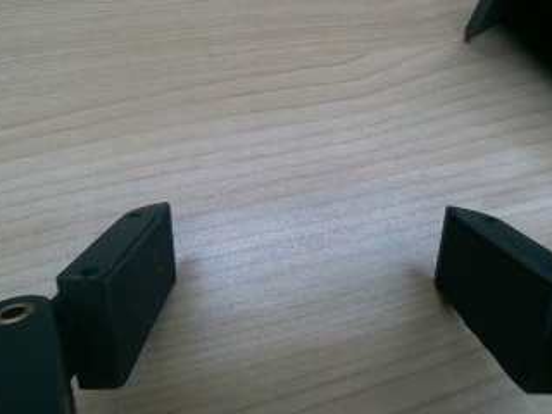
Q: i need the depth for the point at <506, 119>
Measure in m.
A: 0.140 m
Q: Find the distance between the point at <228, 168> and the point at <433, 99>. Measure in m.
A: 0.083 m
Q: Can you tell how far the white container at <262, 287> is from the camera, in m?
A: no white container in this image
